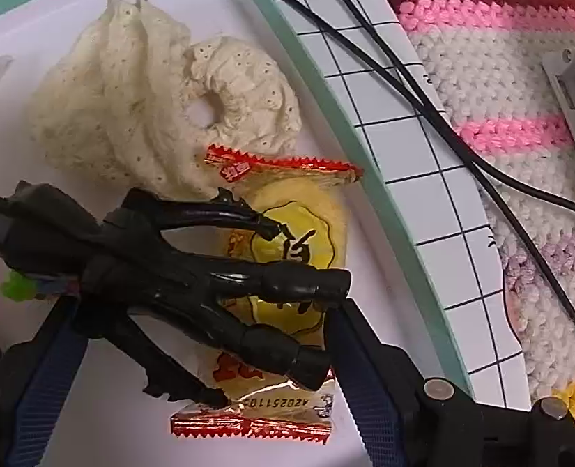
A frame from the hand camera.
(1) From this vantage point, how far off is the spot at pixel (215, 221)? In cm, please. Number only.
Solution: 11.7
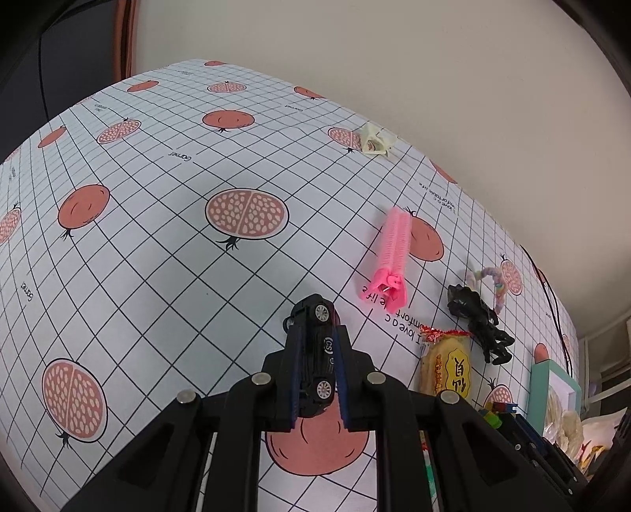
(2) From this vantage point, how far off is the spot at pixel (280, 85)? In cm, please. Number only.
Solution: 37.7
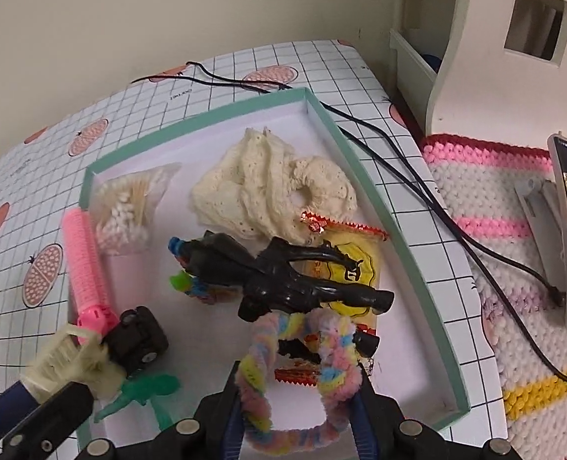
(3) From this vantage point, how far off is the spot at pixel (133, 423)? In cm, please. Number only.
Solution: 15.5
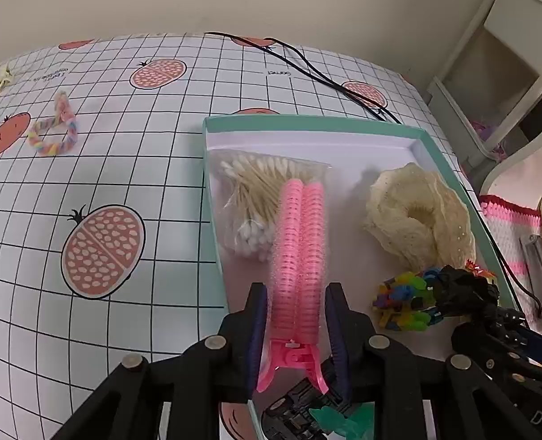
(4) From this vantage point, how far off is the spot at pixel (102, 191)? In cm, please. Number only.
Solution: 18.1
